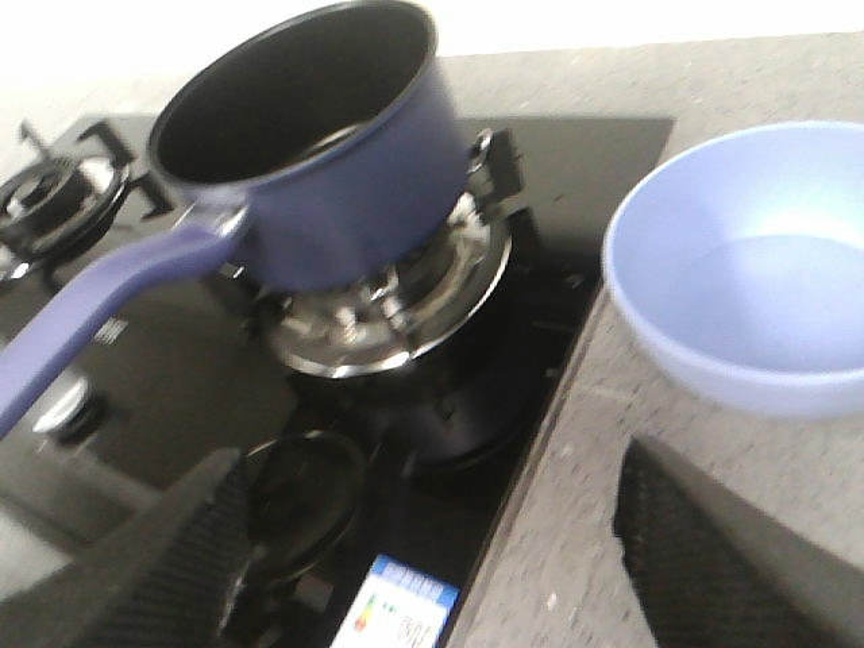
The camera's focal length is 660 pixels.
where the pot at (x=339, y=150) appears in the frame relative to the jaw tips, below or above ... above
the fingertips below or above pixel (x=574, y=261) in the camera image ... below
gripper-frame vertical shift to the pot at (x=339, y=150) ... up by 3.4 centimetres
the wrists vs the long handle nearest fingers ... the wrists
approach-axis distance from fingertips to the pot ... 20.0 centimetres
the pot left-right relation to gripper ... left
